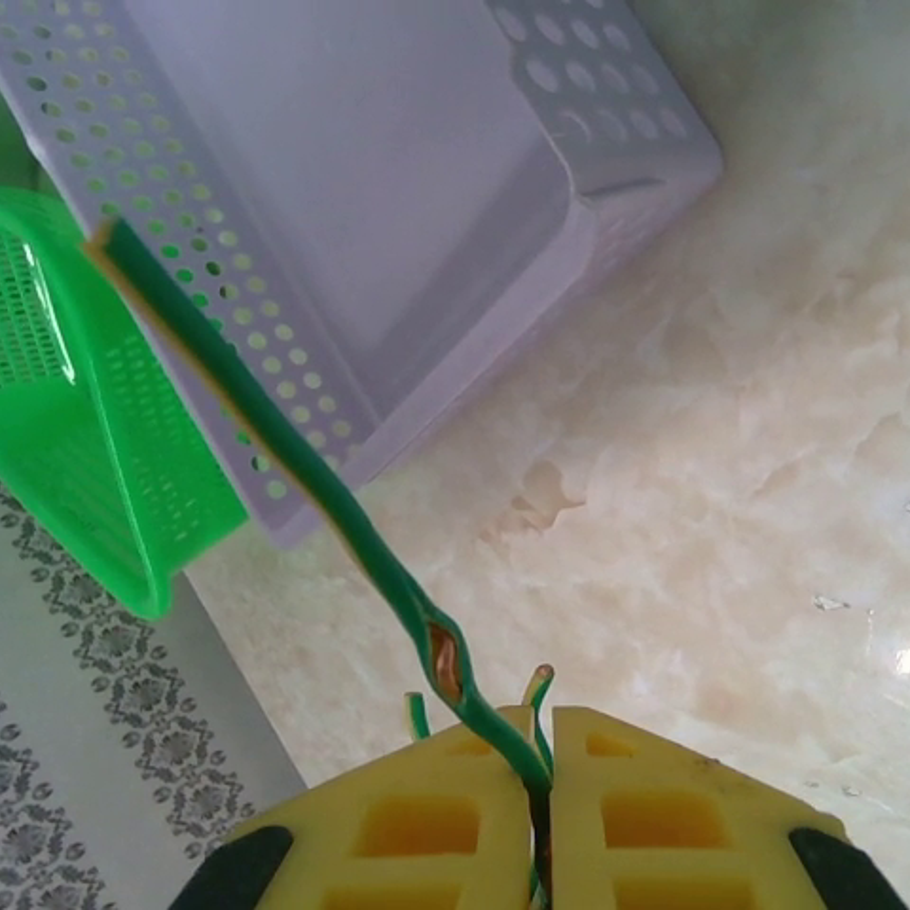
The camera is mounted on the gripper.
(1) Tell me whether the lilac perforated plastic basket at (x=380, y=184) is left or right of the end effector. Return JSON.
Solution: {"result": "left"}
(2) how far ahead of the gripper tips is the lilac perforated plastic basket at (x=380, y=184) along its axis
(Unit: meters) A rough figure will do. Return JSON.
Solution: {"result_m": 0.28}
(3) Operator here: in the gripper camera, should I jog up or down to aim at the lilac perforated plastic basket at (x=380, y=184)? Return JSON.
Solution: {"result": "up"}
